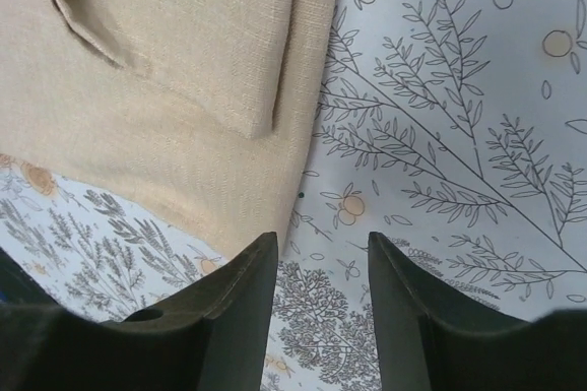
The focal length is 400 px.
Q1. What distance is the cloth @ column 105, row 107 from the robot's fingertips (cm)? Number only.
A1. 14.4

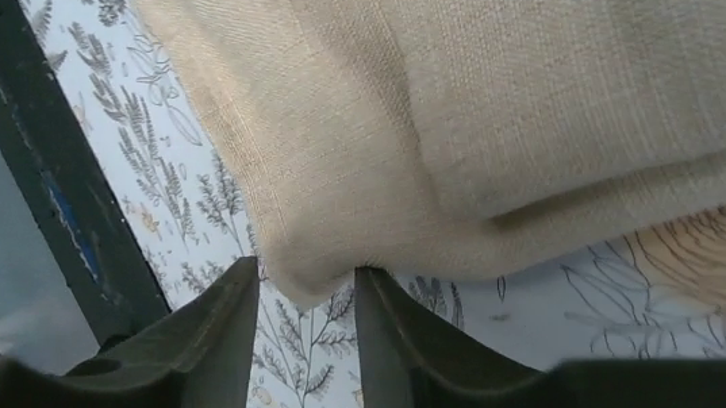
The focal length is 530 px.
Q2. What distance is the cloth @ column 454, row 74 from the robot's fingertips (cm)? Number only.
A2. 6.9

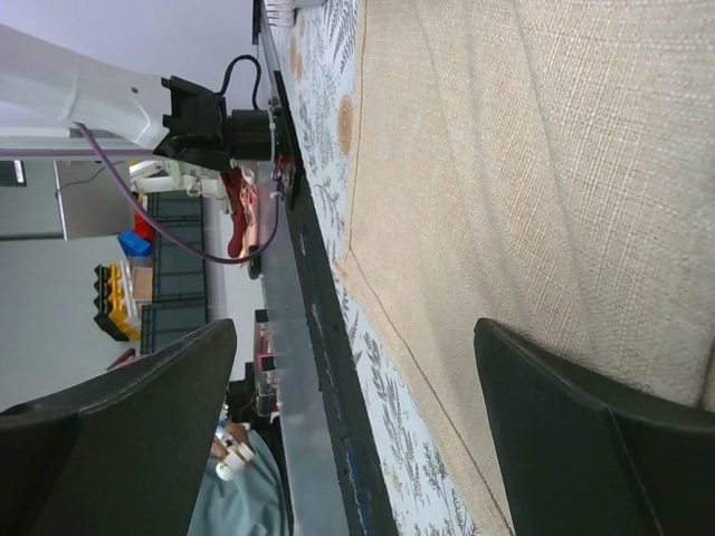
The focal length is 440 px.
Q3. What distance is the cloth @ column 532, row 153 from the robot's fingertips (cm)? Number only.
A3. 7.8

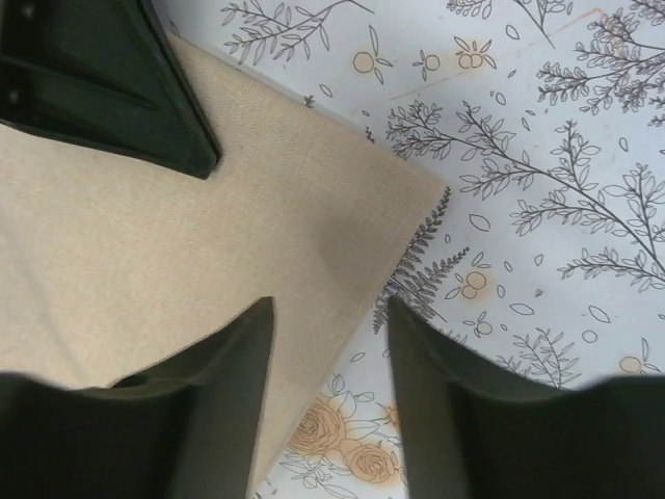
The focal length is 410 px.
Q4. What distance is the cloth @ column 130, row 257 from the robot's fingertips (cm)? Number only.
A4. 12.7

